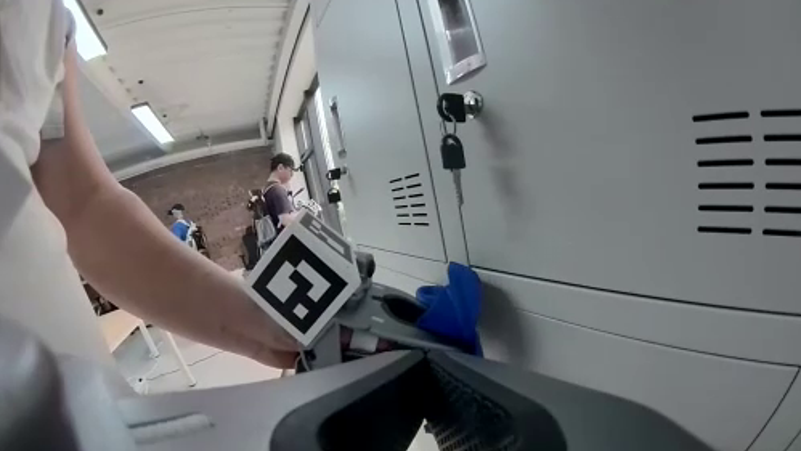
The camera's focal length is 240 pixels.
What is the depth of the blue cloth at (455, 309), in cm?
20.9
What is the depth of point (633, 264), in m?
0.116
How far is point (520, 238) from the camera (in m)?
0.176
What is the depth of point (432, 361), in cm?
9.6
